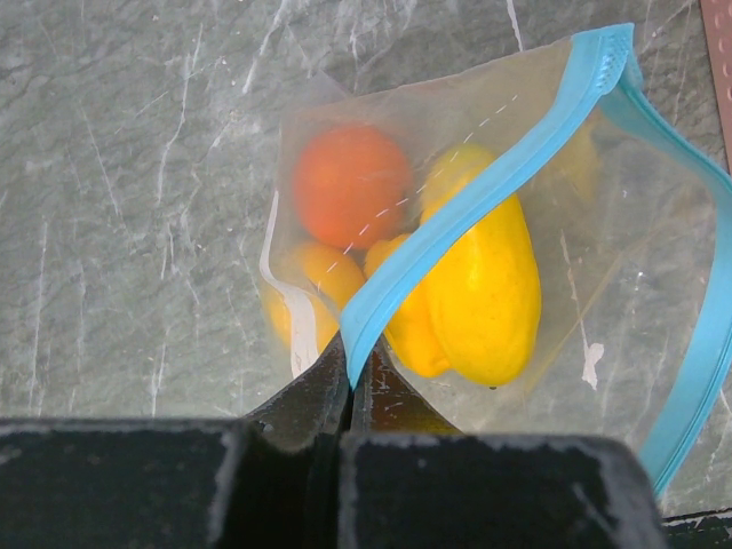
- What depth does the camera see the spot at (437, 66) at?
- 33.6 cm from the camera.
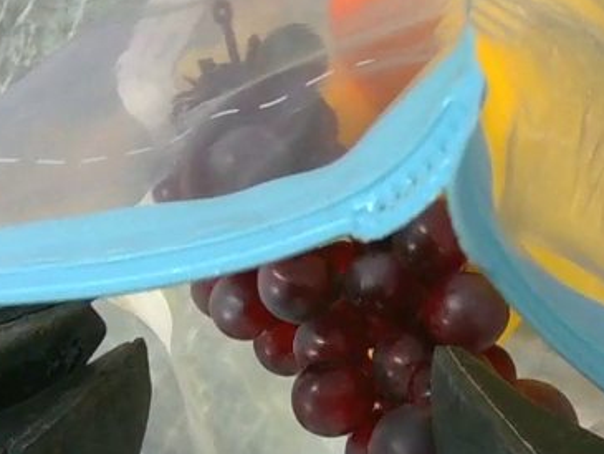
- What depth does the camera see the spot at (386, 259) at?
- 17.6 cm from the camera.
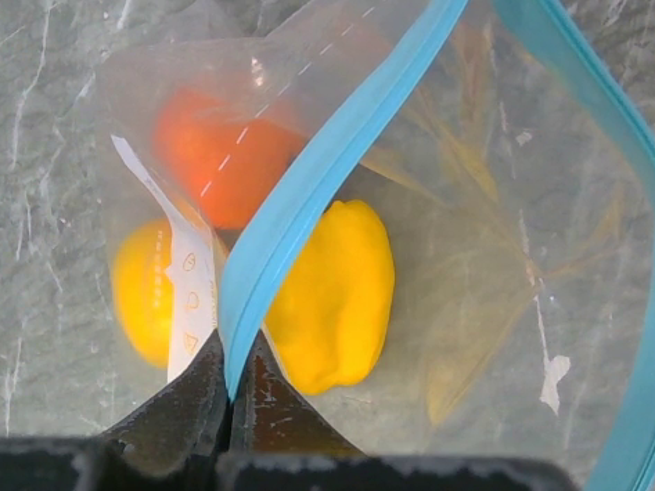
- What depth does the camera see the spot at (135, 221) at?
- 34.1 cm from the camera.
